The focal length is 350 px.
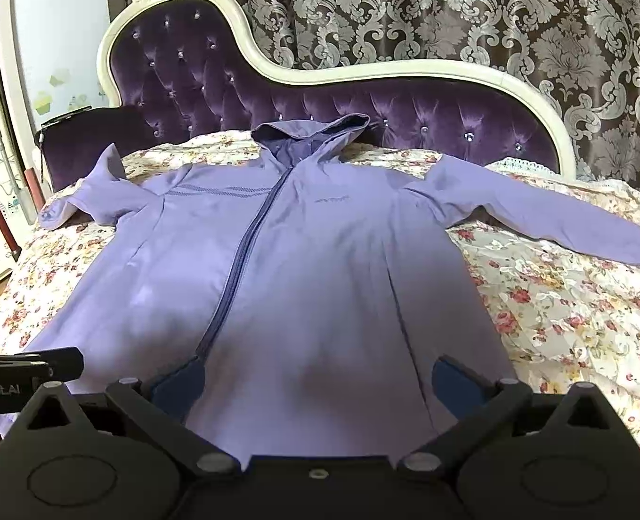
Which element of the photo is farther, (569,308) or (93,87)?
(93,87)

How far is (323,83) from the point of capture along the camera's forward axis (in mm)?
757

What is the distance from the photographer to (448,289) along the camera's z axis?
0.894 ft

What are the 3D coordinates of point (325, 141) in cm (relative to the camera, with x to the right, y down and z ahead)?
(0.9, -20.6, 58.8)

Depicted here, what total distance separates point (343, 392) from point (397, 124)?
608mm

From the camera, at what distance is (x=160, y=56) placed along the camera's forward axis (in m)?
0.810

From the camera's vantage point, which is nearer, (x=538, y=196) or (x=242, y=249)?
(x=242, y=249)

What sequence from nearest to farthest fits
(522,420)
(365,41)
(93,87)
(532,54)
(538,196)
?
(522,420)
(538,196)
(532,54)
(365,41)
(93,87)

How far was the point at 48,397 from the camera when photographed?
0.207ft

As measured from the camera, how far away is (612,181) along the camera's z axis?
47.8cm

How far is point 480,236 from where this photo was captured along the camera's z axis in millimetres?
399

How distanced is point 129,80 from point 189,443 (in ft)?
3.578

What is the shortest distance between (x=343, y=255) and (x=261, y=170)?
292mm

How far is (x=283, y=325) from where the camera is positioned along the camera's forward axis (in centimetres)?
26.3

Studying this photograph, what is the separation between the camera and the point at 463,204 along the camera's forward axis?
38.3 cm

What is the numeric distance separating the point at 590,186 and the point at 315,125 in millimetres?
557

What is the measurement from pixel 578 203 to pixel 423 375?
398 millimetres

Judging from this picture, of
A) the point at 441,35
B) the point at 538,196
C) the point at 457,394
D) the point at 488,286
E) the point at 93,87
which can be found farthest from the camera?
the point at 93,87

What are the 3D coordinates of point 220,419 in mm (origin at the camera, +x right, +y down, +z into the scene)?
(-65, 102, 204)

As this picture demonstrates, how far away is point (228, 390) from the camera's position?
0.221 metres

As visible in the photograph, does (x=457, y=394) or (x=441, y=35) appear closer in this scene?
(x=457, y=394)

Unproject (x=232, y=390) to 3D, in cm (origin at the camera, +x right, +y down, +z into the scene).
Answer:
(-5.9, 8.7, 22.1)

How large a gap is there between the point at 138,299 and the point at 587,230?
0.540 metres
